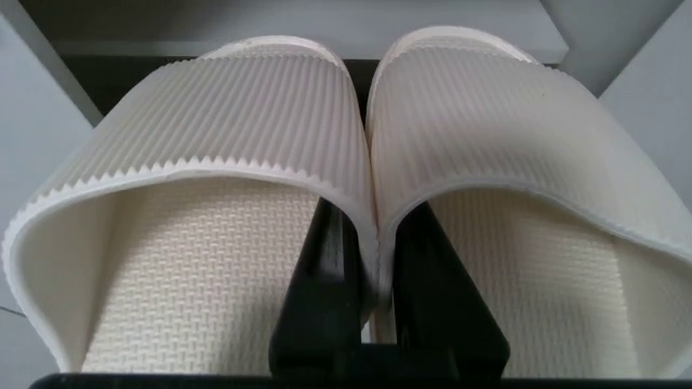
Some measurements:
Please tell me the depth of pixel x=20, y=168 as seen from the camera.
21.8 cm
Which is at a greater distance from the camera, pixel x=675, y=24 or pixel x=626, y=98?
pixel x=626, y=98
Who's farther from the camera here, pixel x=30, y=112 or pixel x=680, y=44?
pixel x=30, y=112
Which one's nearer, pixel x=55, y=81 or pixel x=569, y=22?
pixel x=55, y=81
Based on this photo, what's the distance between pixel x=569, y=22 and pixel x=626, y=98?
8.0 cm
